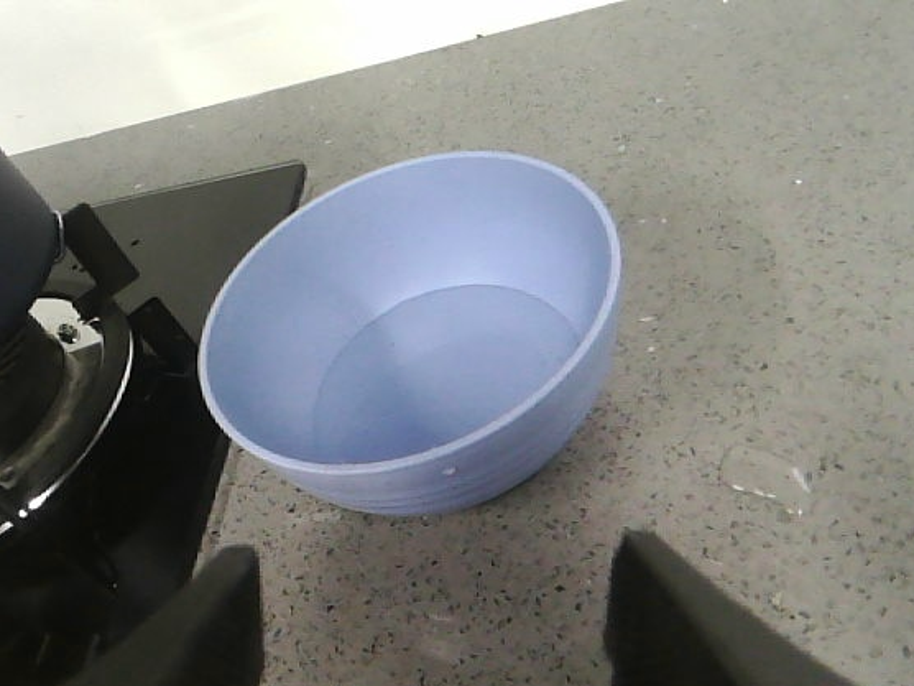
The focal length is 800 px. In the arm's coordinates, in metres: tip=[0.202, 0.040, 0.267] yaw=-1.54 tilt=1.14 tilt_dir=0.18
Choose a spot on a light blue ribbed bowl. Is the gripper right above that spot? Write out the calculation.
Light blue ribbed bowl: pixel (406, 346)
Where the gripper would land: below the picture
Gap right in the picture ≈ -0.051 m
Gap up in the picture ≈ 0.187 m
Picture right, in the arm's axes = (cos(yaw), sin(yaw)) = (cos(-1.54), sin(-1.54)) = (0.031, -1.000)
Picture up, in the arm's axes = (-sin(yaw), cos(yaw)) = (1.000, 0.031)
Move = gap right × picture right + gap up × picture up = -0.051 × (0.031, -1.000) + 0.187 × (1.000, 0.031) = (0.185, 0.057) m
Target = tip + move = (0.202, 0.040) + (0.185, 0.057) = (0.387, 0.097) m
Length of the move = √(0.185² + 0.057²) = 0.194 m
Lined up (within 0.02 m)? 0.194 ≥ 0.02, so no
